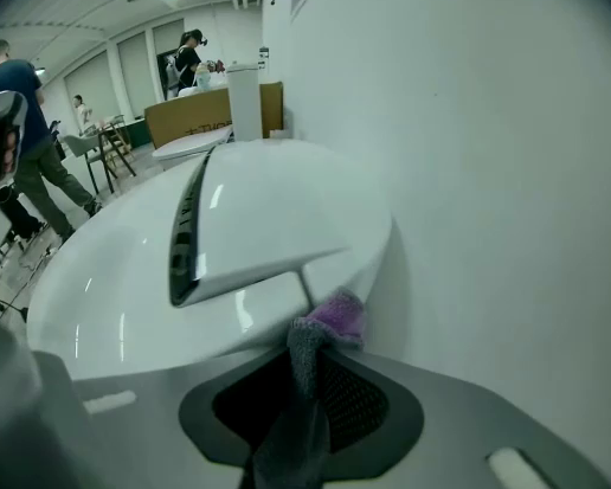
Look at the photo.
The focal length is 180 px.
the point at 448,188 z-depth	12.9 cm.
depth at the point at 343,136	31.0 cm.
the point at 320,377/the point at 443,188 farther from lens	The point at 443,188.
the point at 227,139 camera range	75.0 cm.
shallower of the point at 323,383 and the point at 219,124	The point at 323,383.
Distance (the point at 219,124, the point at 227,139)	33.8 cm.
